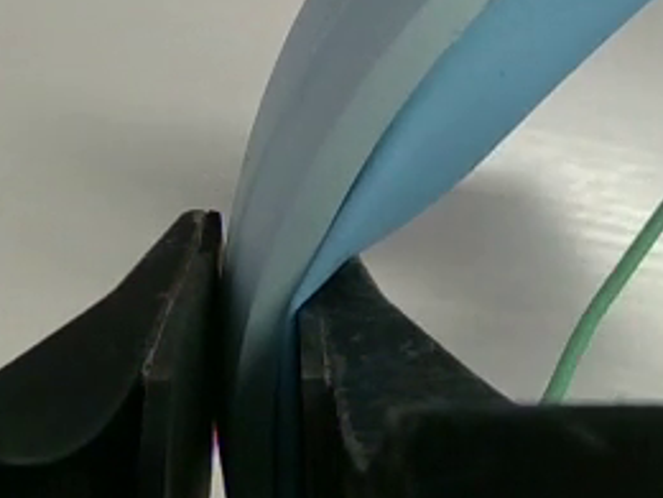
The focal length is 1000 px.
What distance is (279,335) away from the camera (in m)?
0.11

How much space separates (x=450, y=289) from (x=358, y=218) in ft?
0.82

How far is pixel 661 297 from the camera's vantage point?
0.37m

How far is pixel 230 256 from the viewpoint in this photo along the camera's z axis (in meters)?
0.12

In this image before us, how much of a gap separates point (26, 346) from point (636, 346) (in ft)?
0.70

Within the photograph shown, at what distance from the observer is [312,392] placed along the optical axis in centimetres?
8.6

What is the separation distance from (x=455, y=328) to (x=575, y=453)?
0.33m

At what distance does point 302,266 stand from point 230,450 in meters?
0.03

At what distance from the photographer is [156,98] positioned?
35.1cm

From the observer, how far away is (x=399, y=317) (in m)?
0.10

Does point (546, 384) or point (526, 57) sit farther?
point (546, 384)

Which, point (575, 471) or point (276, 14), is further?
point (276, 14)

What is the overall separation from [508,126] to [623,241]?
0.866 ft

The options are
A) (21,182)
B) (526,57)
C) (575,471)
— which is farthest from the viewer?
(21,182)

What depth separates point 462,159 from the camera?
0.383ft

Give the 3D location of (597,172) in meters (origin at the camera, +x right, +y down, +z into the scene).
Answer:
(0.098, -0.028, 0.368)

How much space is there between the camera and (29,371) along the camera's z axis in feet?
0.29

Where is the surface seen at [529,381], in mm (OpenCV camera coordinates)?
(69, 46, 359)

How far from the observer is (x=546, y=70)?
0.12 meters

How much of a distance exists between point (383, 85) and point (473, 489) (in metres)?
0.07

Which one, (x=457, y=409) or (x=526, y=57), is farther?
(x=526, y=57)

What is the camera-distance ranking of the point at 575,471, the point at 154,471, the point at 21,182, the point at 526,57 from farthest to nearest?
the point at 21,182 → the point at 526,57 → the point at 154,471 → the point at 575,471

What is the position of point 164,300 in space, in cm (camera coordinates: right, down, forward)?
(-1.8, 0.5, 10.7)
